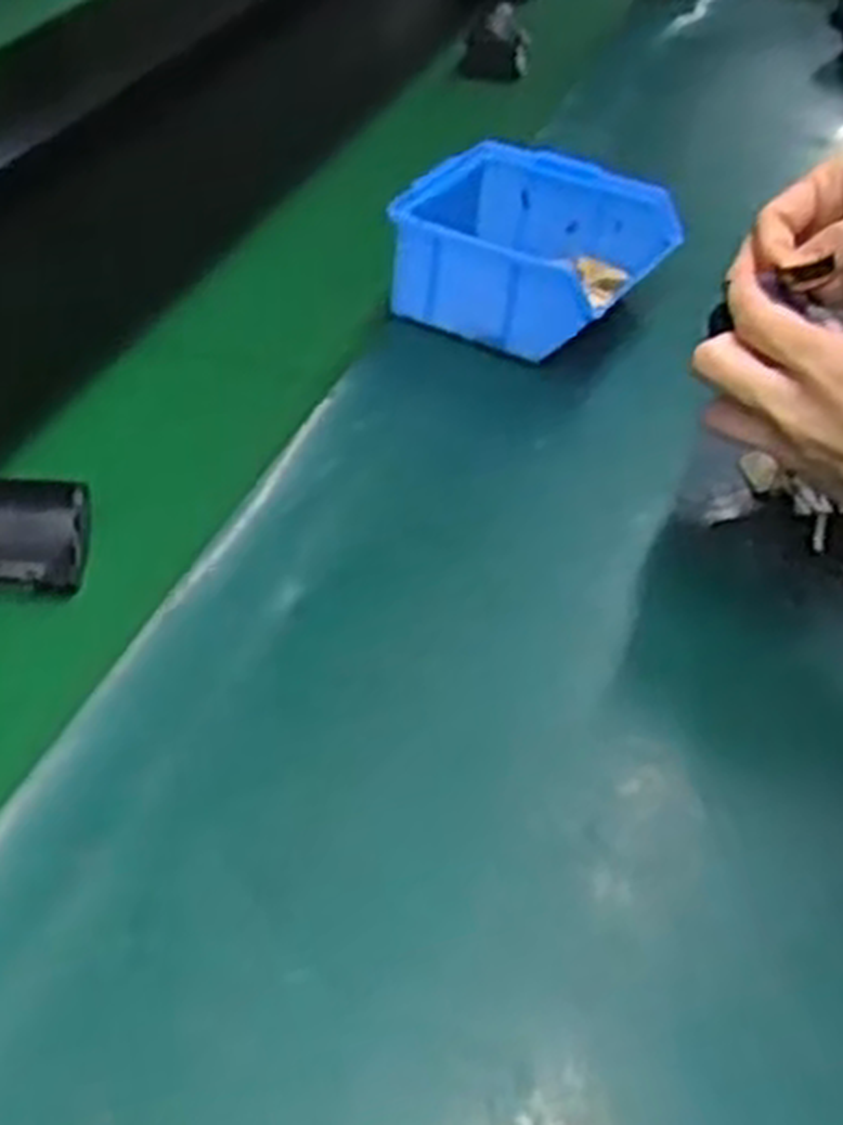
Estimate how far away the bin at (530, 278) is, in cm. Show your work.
Edge pixels: (394, 240), (683, 240)
Physical size ≈ 16.6 cm
Apparent size = 683 - 394 = 289 px
Focal length ≈ 1380 px
Depth = focal length × physical size / apparent size = 1380 × 16.6 / 289 = 79.3 cm
